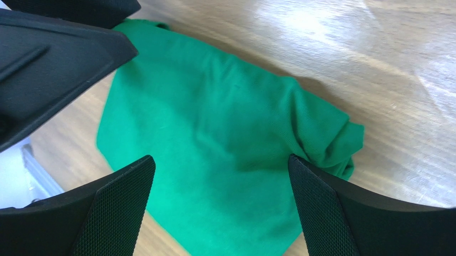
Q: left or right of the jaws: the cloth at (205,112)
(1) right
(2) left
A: 2
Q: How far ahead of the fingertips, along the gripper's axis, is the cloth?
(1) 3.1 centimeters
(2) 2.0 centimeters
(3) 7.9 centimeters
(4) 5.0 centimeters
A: 4
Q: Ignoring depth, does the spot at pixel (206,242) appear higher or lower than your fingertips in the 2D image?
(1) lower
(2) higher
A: 1
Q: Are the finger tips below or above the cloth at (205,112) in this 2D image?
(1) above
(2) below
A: 2
